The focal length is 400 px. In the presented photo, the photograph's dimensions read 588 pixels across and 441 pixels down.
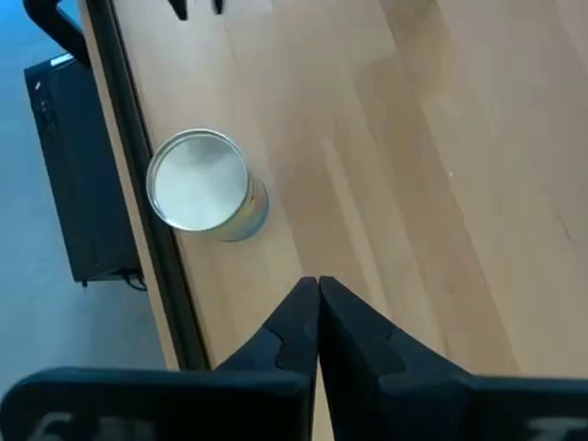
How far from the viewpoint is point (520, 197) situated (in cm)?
33.7

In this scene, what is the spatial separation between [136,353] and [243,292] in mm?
972

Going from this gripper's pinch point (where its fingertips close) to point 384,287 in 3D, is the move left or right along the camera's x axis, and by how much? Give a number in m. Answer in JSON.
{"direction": "right", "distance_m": 0.069}

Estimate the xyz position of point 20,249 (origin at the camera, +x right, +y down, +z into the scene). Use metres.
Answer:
(-0.877, 0.092, 1.224)

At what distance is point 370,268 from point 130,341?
104.0cm

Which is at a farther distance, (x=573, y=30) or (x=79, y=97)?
(x=79, y=97)

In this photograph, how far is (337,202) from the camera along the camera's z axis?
34.7 cm

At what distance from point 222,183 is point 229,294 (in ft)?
0.400

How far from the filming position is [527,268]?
1.079 ft

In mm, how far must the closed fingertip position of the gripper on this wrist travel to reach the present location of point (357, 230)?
238

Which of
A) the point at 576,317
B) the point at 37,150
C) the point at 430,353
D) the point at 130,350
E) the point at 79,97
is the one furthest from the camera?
the point at 37,150

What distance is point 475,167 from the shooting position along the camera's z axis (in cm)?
34.3

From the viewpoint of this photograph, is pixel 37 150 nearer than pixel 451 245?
No

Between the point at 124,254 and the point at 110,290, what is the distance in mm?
548

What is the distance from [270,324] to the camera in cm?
7.5

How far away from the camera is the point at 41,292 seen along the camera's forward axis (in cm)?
120.0

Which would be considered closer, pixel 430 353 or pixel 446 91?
pixel 430 353

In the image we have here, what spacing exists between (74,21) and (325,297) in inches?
17.61

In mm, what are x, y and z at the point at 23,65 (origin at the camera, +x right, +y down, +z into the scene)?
(-925, -531, 1312)

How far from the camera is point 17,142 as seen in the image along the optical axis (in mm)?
1274

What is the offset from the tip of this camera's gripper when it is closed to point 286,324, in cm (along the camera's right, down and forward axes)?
(-0.7, -0.1, -3.5)

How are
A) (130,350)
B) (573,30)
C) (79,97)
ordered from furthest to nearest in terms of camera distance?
(130,350), (79,97), (573,30)

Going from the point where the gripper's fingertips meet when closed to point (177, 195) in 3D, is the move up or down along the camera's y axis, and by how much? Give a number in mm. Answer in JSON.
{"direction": "up", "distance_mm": 37}

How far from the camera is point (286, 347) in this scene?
65 millimetres

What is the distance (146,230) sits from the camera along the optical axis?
0.341 metres

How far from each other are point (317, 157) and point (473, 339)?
0.653ft

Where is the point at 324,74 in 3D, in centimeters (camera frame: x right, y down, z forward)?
(2.7, -13.4, 36.4)
